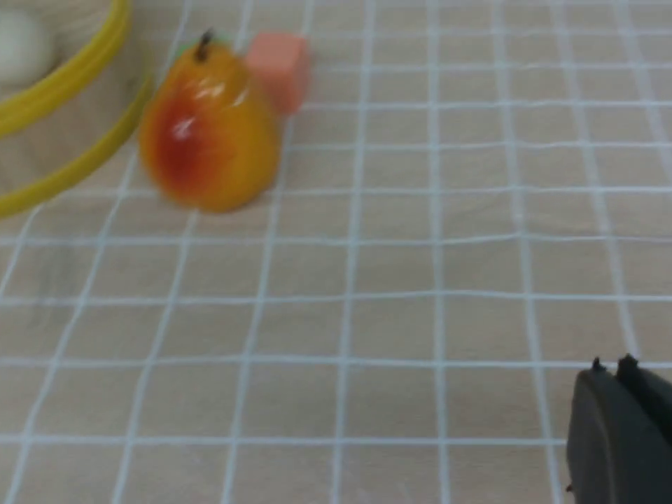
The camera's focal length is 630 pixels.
What is the distance between the camera and pixel (105, 413), in centimetres?
approximately 30.7 cm
What is the distance between the camera and pixel (477, 71), in centimetres?
approximately 44.6 cm
What is the distance between the camera and pixel (629, 142), in centimetres?
approximately 39.5 cm
What is the distance between the camera and pixel (612, 73), in centimetres?
approximately 43.6 cm
What is the distance between the camera and pixel (170, 244), in centimetres?
approximately 37.0 cm
What is the distance between the camera and pixel (211, 383), in centimetres?
approximately 31.2 cm
